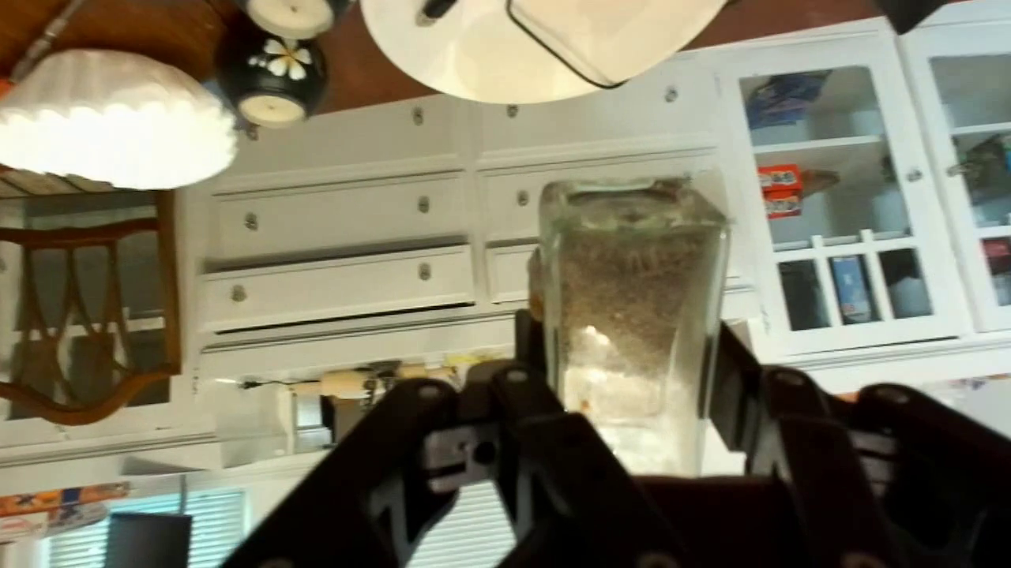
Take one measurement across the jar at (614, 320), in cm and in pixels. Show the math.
Actual size ~ 4.7 cm
Opposite edges: (531, 311), (717, 332)
Size in the image = sqrt((717 - 531)**2 + (332 - 311)**2) = 187 px
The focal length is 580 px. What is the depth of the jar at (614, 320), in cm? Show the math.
Distance from the camera = focal length * actual size / size in the image = 580 * 4.7 / 187 = 14.6 cm
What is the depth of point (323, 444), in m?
1.60
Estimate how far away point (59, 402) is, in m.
1.27
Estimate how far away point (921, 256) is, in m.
1.50
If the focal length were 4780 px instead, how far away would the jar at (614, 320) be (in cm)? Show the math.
Distance from the camera = focal length * actual size / size in the image = 4780 * 4.7 / 187 = 120.1 cm
